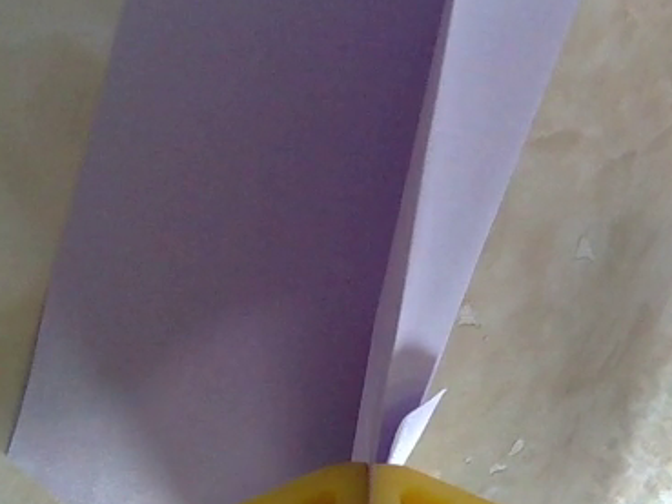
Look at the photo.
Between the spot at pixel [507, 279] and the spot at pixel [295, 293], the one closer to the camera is the spot at pixel [295, 293].
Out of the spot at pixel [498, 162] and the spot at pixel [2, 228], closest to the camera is the spot at pixel [2, 228].
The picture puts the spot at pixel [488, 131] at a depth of 14.4 cm.
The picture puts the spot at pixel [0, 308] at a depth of 9.0 cm.
